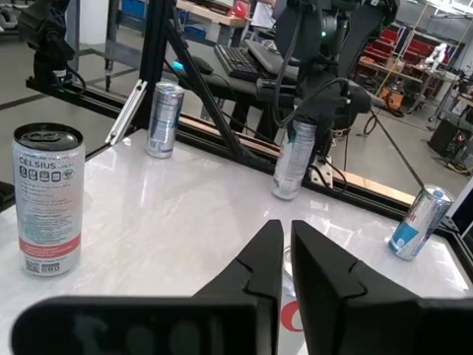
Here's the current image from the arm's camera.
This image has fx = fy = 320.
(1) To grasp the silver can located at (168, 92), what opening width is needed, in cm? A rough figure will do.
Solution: 5
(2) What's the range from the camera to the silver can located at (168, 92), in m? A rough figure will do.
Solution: 0.57
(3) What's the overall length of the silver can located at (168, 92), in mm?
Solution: 144
